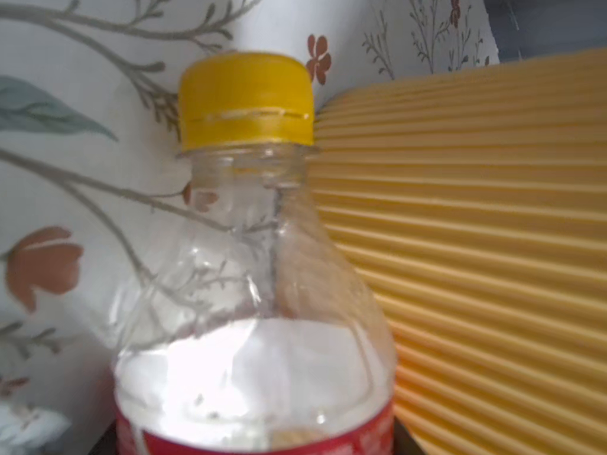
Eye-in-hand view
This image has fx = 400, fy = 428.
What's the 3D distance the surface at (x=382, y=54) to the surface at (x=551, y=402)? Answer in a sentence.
Measured in 3D, the distance from the surface at (x=382, y=54) to the surface at (x=551, y=402) is 0.14 m.
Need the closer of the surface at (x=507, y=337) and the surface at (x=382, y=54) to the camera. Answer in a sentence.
Depth-wise, of the surface at (x=507, y=337) and the surface at (x=382, y=54), the nearer is the surface at (x=507, y=337).
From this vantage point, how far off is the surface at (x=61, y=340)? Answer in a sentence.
The estimated depth of the surface at (x=61, y=340) from the camera is 0.08 m.
